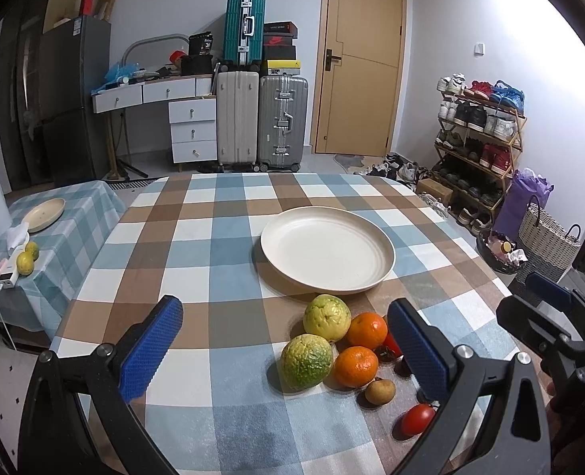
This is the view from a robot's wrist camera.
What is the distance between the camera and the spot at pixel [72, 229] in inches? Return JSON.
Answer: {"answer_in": 20.1}
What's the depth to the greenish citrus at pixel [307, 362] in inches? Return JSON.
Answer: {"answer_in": 7.5}
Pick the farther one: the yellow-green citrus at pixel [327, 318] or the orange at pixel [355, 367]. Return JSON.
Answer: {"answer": "yellow-green citrus"}
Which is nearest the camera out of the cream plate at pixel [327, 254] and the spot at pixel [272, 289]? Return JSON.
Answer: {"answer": "spot at pixel [272, 289]"}
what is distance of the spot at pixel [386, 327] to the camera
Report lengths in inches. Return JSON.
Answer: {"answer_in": 9.1}
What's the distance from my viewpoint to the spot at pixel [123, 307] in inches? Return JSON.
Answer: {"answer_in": 9.6}
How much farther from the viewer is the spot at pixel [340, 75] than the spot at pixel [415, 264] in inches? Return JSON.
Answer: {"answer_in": 62.5}
